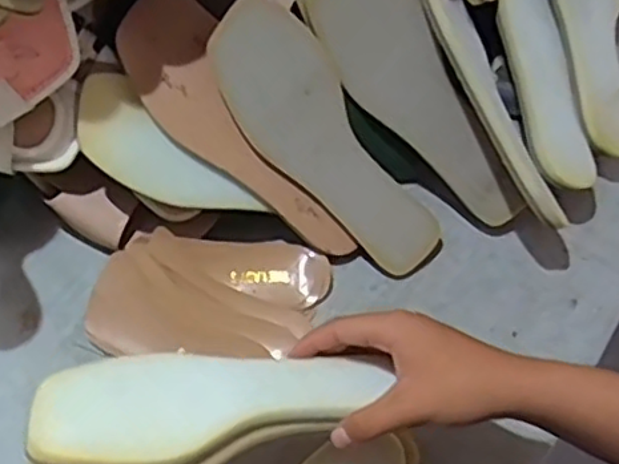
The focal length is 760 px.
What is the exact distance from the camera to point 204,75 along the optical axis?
55.9cm

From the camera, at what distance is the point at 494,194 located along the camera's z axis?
0.618m

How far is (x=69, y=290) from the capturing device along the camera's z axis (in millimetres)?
602

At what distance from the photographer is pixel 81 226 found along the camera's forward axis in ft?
1.984

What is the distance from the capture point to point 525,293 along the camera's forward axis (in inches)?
24.02

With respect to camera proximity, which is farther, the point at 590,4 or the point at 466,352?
the point at 590,4

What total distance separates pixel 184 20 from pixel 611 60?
1.167 ft

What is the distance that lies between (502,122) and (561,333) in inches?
6.60

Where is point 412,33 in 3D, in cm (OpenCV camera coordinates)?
(7.5, -14.6, 58.1)

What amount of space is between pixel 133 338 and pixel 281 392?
6.25 inches

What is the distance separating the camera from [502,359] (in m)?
0.439

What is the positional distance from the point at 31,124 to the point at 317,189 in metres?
0.219

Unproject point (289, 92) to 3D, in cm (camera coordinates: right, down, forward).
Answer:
(-1.5, -10.3, 57.1)

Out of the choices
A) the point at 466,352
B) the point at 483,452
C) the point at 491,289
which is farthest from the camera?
the point at 491,289

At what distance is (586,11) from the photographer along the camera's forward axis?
26.34 inches

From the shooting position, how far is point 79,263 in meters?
0.612

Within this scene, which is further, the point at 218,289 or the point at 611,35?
the point at 611,35

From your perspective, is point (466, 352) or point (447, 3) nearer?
point (466, 352)

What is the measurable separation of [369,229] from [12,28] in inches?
11.64

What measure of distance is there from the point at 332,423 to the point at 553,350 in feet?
0.757

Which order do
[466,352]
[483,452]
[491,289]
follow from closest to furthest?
[466,352]
[483,452]
[491,289]

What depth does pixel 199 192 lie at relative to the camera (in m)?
0.575

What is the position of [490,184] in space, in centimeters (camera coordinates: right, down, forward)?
(14.2, -3.7, 61.7)
